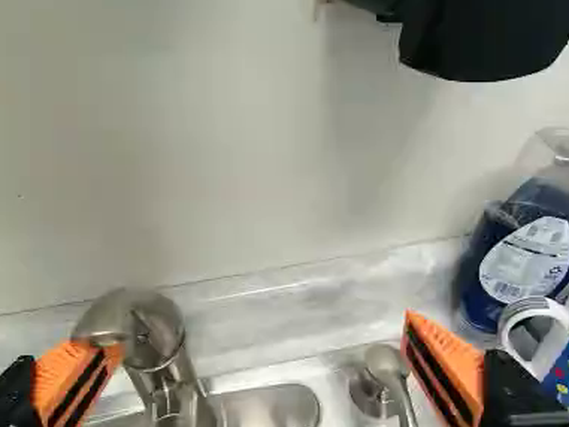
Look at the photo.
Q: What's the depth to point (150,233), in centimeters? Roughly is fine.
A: 30 cm
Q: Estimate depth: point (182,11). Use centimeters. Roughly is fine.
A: 22 cm
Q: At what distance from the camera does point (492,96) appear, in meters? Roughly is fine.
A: 0.31 m
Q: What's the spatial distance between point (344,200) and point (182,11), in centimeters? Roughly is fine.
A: 20 cm
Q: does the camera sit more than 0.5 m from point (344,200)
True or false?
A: False
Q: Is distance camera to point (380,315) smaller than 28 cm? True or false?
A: False
